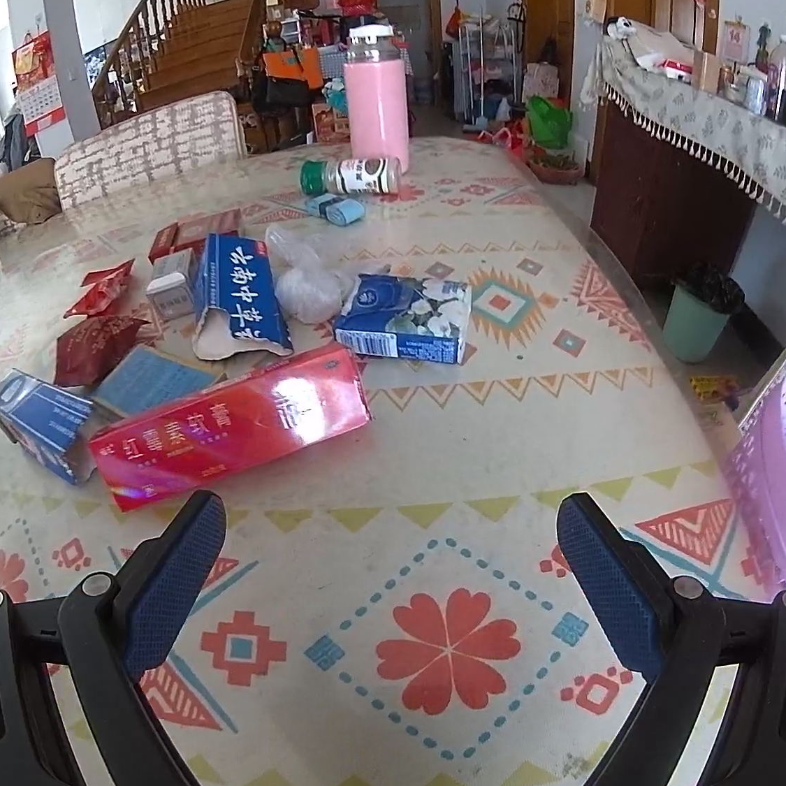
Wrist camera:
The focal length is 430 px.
<question>Relative to the pink bottle located at (373, 66), does the floral tissue pack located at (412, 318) belong to the foreground or the background of the shot?</question>
<answer>the foreground</answer>
<question>Should the operator aim the camera further right or left to frame the long red carton located at (260, 416) in the middle?</question>
<answer>left</answer>
